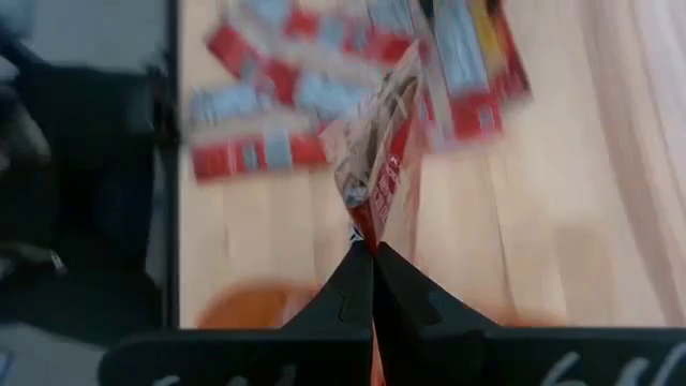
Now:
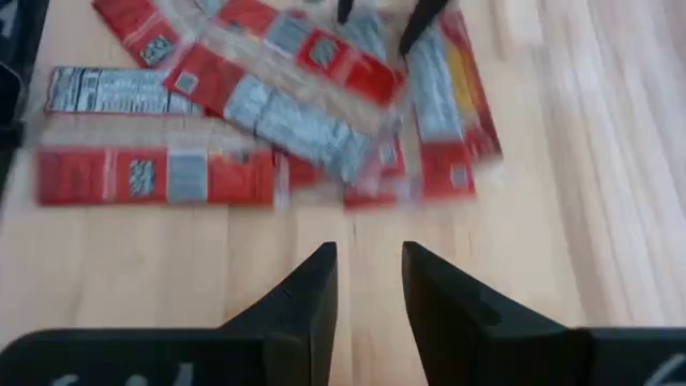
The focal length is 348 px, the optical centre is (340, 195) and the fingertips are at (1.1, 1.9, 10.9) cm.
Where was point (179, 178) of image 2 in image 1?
[273, 152]
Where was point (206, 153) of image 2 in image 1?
[287, 132]
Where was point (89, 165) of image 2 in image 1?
[220, 153]
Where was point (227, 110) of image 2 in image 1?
[296, 98]
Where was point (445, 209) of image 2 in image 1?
[480, 149]
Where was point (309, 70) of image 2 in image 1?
[349, 55]
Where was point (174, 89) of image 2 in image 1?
[261, 91]
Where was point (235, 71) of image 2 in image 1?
[297, 69]
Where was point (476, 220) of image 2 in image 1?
[509, 153]
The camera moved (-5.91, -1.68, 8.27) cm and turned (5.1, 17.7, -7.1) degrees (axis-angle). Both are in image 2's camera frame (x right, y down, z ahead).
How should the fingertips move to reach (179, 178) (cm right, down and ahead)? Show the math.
Same point in image 1: (273, 152)
Lens distortion: small
Corrected for the turn = (273, 152) rotated by (-5.1, -17.7, 7.1) degrees = (157, 164)
Parallax in x = 157 - 179 = -22 px
Pixels from centre = 157 - 340 = -183 px
Depth = (focal length × move right - pixels from centre × move ahead) / parallax = (348 × (-5.91) - (-183) × 8.27) / (-22) = (-2056.68 - (-1513.41)) / (-22) = -543.27 / (-22) = 24.7 cm
Right of the camera = (x - centre x) × depth / focal length = (179 - 340) × 24.7 / 348 = -11.4 cm
Down from the camera = (y - centre y) × depth / focal length = (178 - 195) × 24.7 / 348 = -1.2 cm
Offset = (right, down, depth) - fingertips = (-11.4, -1.2, 24.7) - (1.1, 1.9, 10.9) = (-12.5, -3.1, 13.8) cm
Between the fingers? no
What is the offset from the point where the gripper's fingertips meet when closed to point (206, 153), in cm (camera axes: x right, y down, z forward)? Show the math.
Same point in image 1: (287, 132)
Lens distortion: small
Corrected for the turn = (287, 132) rotated by (-5.1, -17.7, 7.1) degrees = (177, 146)
Parallax in x = 177 - 206 = -29 px
Pixels from centre = 177 - 340 = -163 px
Depth = (focal length × move right - pixels from centre × move ahead) / parallax = (348 × (-5.91) - (-163) × 8.27) / (-29) = (-2056.68 - (-1348.01)) / (-29) = -708.67 / (-29) = 24.4 cm
Right of the camera = (x - centre x) × depth / focal length = (206 - 340) × 24.4 / 348 = -9.4 cm
Down from the camera = (y - centre y) × depth / focal length = (153 - 195) × 24.4 / 348 = -2.9 cm
Offset = (right, down, depth) - fingertips = (-9.4, -2.9, 24.4) - (1.1, 1.9, 10.9) = (-10.5, -4.8, 13.5) cm
Between the fingers? no
